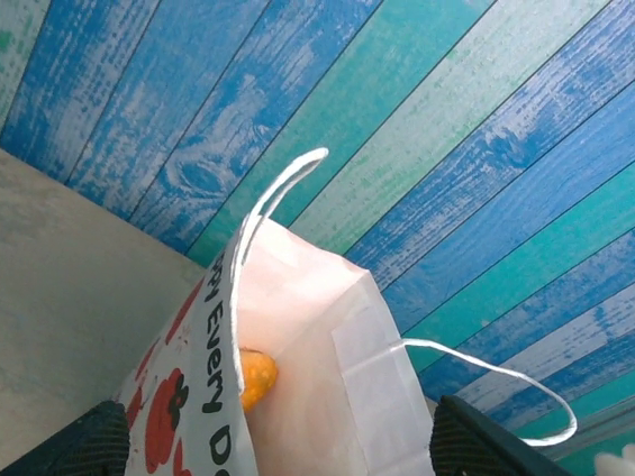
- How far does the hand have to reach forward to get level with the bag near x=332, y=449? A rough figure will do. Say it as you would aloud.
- six inches
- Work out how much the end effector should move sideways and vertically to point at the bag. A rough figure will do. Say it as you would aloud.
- one inch to the right, seven inches down
